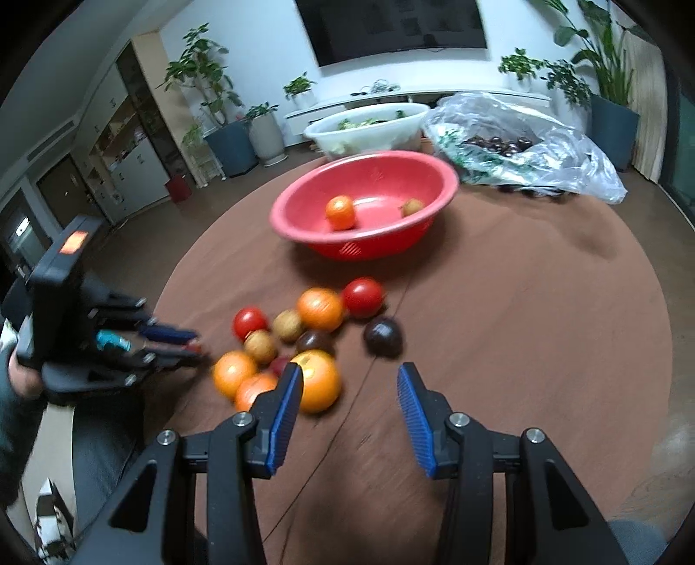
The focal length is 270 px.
**Question:** For pixel (252, 240) and pixel (176, 122), whose distance to the camera is larger?
**Answer:** Pixel (176, 122).

**Question:** I'm trying to figure out if pixel (544, 129) or pixel (276, 82) is closer to the camera. Which?
**Answer:** Pixel (544, 129).

**Question:** Determine the distance from pixel (218, 187) to pixel (544, 129). Report lengths in cm.
**Answer:** 268.6 centimeters.

**Question:** What's the camera depth reading for pixel (170, 311) in cm?
**Answer:** 30.0 centimeters.

**Question:** Distance of pixel (218, 187) from the lens in cm?
**Answer:** 224.0 centimeters.

**Question:** In the actual world, pixel (276, 82) is how far from pixel (170, 311) in cm?
**Answer:** 233.9 centimeters.

**Question:** What's the camera's distance to pixel (421, 252) in cm?
**Answer:** 24.7 centimeters.

